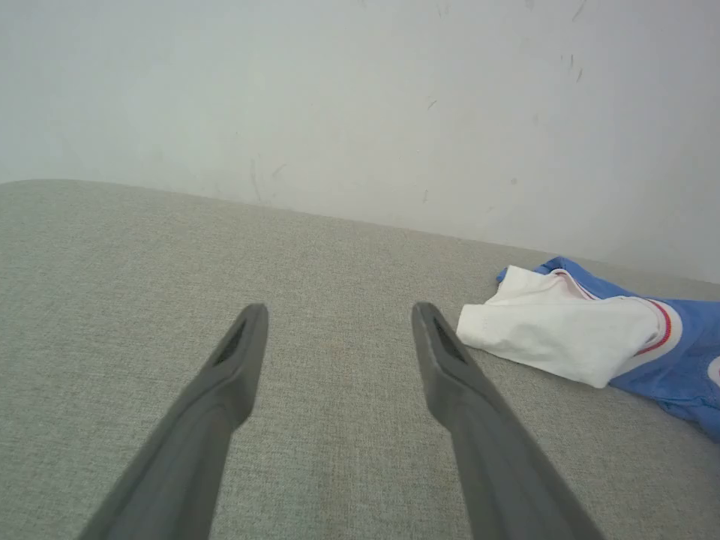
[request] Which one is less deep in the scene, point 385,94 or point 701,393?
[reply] Point 701,393.
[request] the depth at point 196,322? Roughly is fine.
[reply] 24 cm.
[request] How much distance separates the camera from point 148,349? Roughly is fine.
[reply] 21 cm.
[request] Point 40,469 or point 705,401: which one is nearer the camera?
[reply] Point 40,469.
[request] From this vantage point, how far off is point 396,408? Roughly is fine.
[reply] 21 cm.
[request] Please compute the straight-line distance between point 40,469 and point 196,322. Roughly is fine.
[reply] 11 cm.
